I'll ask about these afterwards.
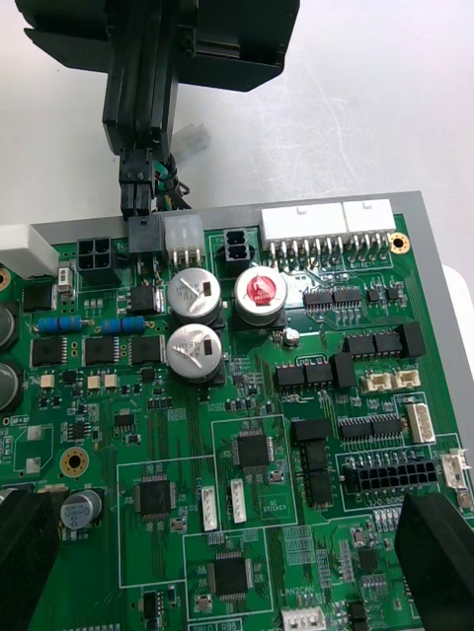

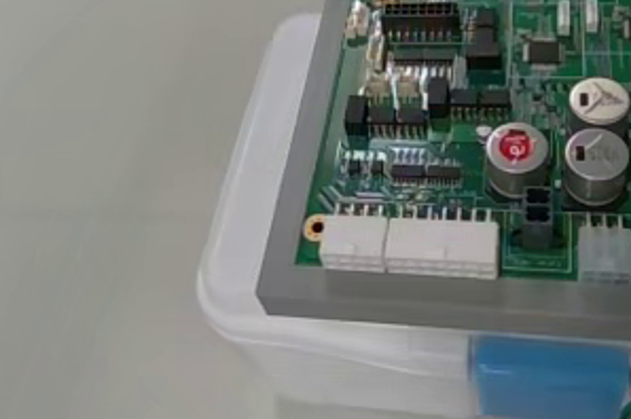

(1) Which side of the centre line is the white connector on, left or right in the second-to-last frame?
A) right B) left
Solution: A) right
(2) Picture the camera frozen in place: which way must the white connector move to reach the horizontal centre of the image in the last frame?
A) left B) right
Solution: A) left
